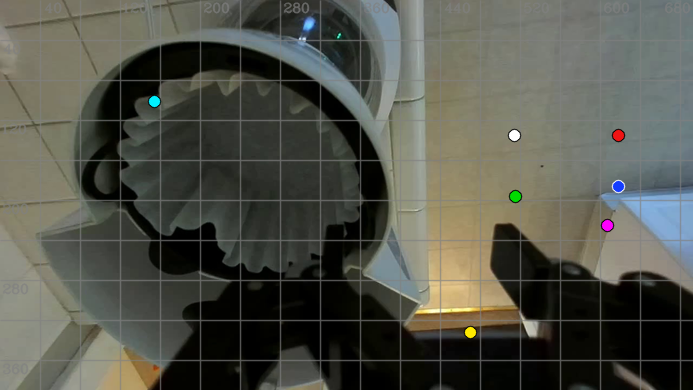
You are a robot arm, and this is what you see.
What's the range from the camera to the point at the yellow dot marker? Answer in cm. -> 201 centimetres.
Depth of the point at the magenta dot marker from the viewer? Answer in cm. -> 152 centimetres.
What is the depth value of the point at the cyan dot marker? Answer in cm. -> 17 centimetres.
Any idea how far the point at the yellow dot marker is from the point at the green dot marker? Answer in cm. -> 80 centimetres.
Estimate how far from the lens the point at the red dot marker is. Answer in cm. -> 141 centimetres.
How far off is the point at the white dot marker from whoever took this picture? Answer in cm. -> 145 centimetres.
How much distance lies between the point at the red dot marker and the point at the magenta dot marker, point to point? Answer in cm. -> 35 centimetres.
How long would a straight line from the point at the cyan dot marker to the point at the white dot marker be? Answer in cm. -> 146 centimetres.
